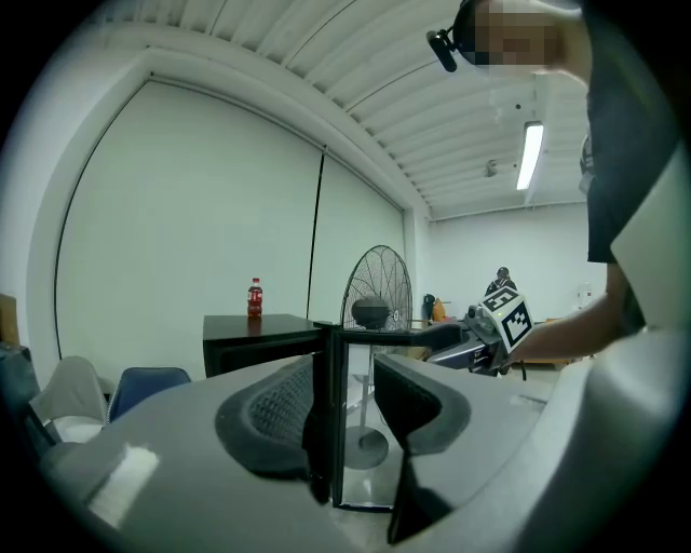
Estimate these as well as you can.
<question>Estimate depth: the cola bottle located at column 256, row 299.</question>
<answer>About 596 mm from the camera.</answer>
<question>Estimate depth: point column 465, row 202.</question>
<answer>About 2667 mm from the camera.</answer>
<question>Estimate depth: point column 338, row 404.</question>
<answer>About 439 mm from the camera.</answer>
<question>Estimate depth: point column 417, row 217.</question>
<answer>About 2627 mm from the camera.</answer>
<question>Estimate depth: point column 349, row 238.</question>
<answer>About 1628 mm from the camera.</answer>
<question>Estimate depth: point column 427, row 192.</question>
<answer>About 2587 mm from the camera.</answer>
